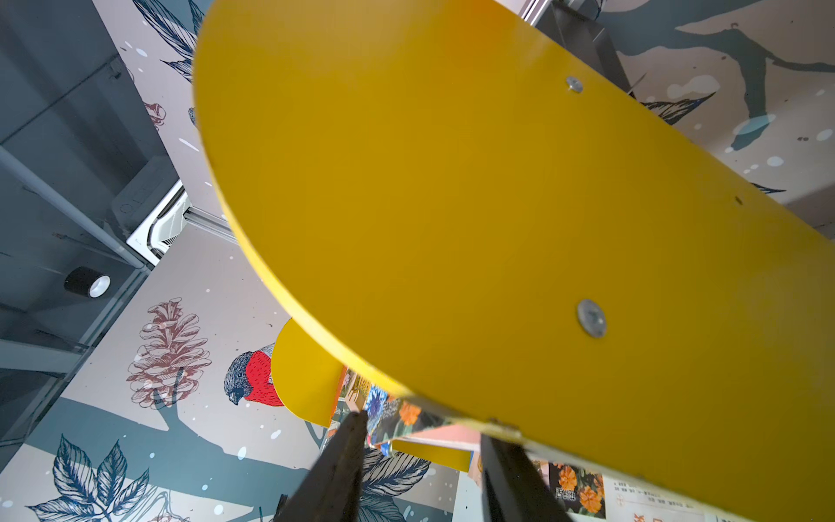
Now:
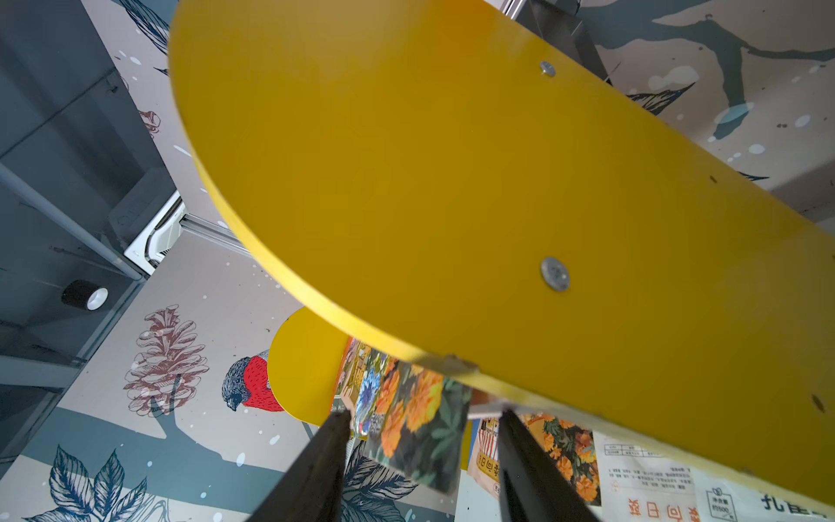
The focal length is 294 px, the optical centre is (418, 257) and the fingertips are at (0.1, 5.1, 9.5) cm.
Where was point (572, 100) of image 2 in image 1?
[598, 120]
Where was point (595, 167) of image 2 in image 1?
[622, 194]
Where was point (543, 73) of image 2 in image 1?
[569, 89]
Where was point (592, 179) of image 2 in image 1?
[620, 208]
